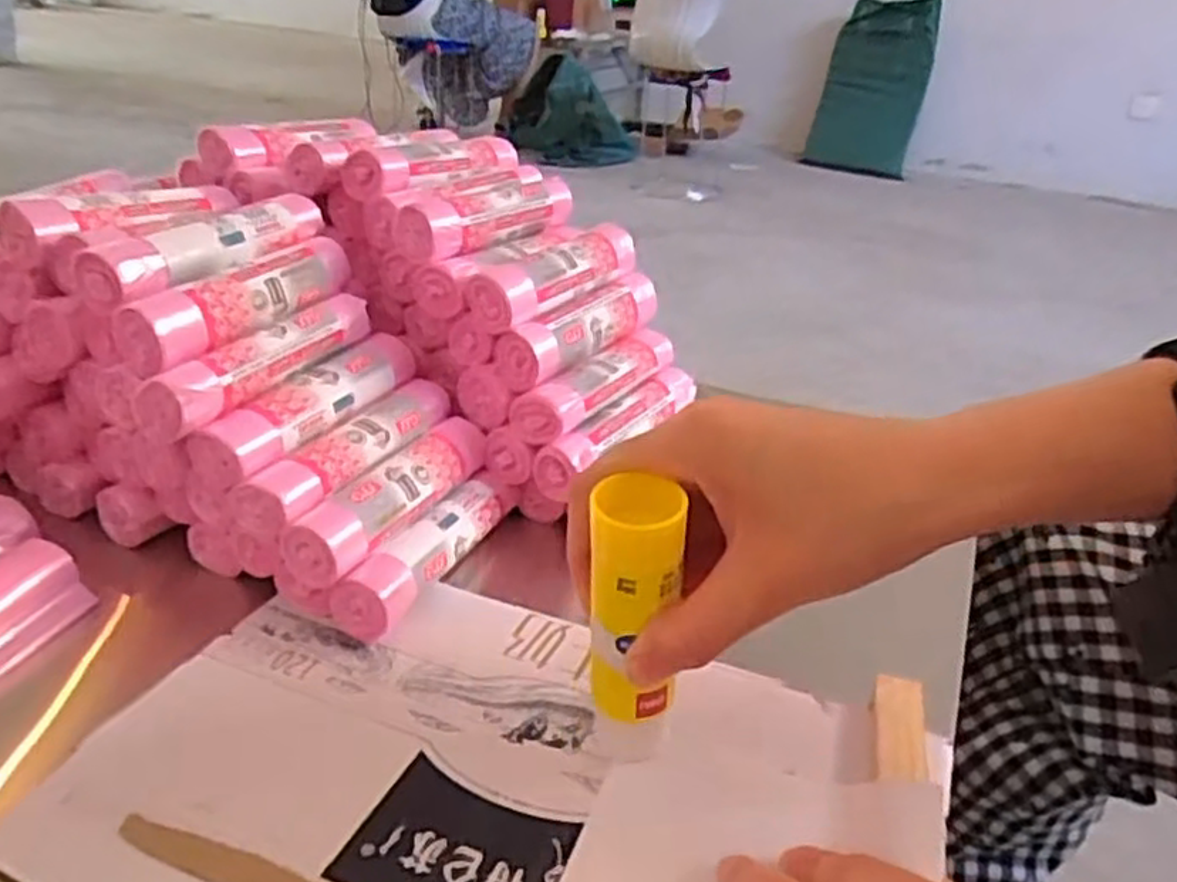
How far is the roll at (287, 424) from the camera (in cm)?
41.5
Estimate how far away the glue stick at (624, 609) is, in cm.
30.4
